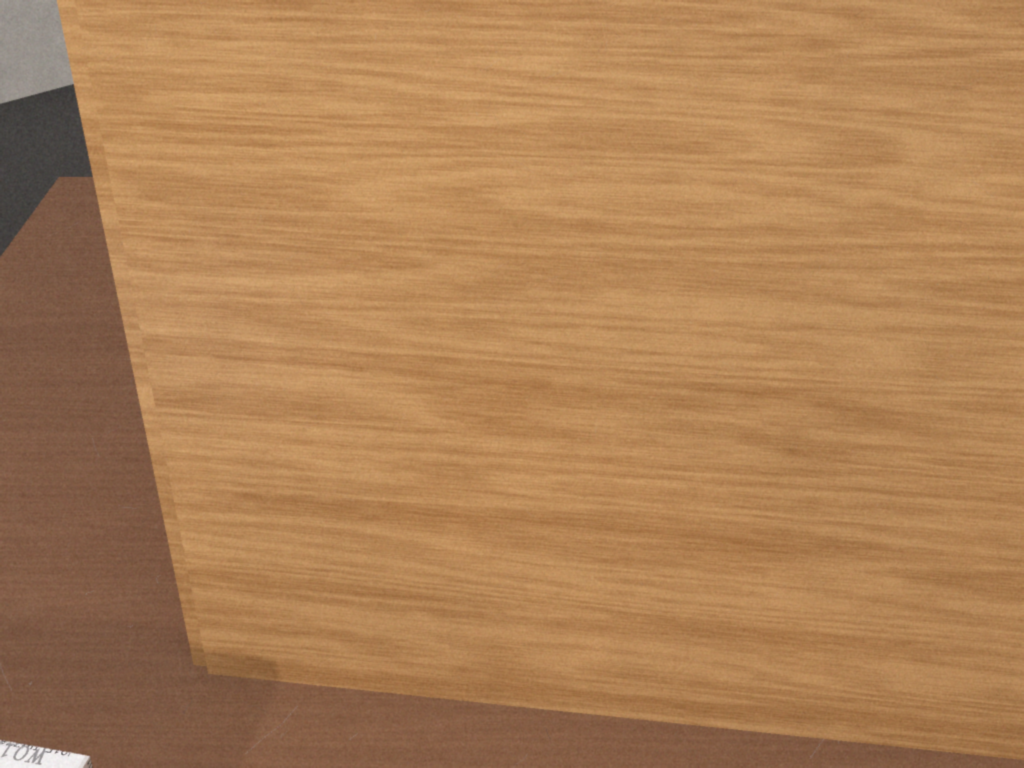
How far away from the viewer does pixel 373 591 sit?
45.3cm

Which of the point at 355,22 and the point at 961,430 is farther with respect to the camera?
the point at 961,430

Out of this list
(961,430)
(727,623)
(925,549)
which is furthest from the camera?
(727,623)

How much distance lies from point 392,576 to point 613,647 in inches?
3.12

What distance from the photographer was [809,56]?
0.328m

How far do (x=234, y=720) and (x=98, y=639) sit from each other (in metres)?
0.072

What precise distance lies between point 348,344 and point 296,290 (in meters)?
0.023

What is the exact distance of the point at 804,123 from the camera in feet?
1.110

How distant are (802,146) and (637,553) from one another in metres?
0.148

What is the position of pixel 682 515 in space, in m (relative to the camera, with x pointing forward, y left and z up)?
(0.414, -0.054, -0.041)

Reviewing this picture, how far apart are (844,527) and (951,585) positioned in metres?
0.040

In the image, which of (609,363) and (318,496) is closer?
(609,363)

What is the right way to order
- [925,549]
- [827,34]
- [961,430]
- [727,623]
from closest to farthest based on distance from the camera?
[827,34] < [961,430] < [925,549] < [727,623]

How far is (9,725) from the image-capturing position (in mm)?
469

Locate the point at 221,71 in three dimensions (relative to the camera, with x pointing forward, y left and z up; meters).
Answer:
(0.355, 0.078, 0.084)

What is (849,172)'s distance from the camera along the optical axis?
344 mm

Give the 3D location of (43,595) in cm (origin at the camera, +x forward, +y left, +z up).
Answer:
(52.5, 18.7, -8.4)

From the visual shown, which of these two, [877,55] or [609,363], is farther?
[609,363]

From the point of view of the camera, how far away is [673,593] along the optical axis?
0.433 m

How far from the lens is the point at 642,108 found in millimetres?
343

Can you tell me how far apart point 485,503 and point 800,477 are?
99mm

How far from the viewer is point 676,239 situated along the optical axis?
36.2cm

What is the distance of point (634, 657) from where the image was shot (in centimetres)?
45.1
